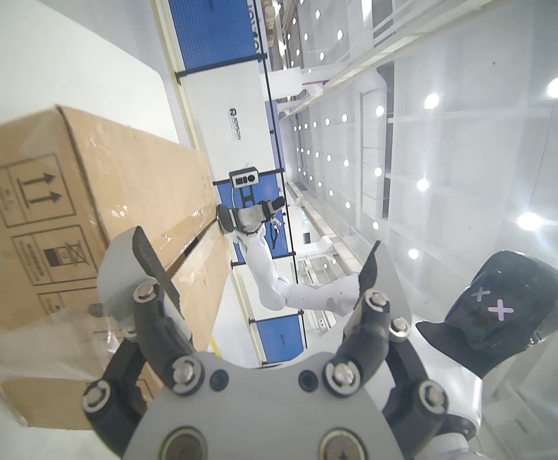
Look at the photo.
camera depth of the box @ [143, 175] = 16 cm
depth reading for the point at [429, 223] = 422 cm
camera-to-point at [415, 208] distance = 442 cm
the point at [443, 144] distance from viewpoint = 361 cm
